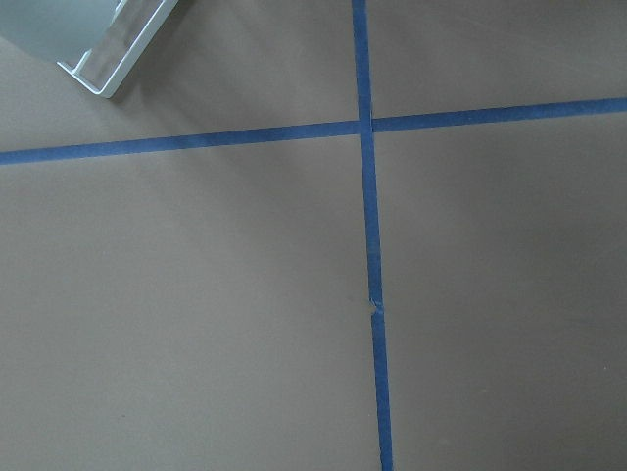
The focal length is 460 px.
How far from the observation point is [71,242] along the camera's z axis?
0.36m

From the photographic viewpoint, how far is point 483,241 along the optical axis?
33.2cm

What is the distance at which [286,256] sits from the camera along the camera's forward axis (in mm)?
347

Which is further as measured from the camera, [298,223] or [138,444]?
[138,444]

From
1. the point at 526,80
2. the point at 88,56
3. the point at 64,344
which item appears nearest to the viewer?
the point at 526,80

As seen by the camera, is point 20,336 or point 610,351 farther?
point 20,336

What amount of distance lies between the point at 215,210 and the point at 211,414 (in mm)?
165

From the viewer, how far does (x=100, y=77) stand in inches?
13.45

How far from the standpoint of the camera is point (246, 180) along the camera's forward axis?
343 millimetres

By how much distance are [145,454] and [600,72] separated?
1.481 ft

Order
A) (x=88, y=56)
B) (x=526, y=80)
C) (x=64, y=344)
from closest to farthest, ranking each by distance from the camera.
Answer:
1. (x=526, y=80)
2. (x=88, y=56)
3. (x=64, y=344)

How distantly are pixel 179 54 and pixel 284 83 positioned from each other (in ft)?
0.27

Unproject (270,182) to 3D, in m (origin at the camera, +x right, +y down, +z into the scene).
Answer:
(-0.032, -0.042, 0.341)

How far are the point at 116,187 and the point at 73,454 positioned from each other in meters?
0.23

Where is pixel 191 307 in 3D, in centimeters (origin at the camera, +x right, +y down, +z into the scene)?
(-9.6, 5.5, 35.9)

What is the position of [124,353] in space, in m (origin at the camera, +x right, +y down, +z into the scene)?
(-0.153, 0.093, 0.369)

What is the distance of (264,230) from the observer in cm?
34.6

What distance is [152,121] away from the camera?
1.128ft

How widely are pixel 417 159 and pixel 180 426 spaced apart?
0.927 feet

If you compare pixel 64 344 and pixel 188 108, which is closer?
pixel 188 108

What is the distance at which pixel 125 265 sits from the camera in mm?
360

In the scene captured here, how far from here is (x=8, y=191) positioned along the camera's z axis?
36.1cm

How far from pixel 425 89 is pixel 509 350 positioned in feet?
0.66
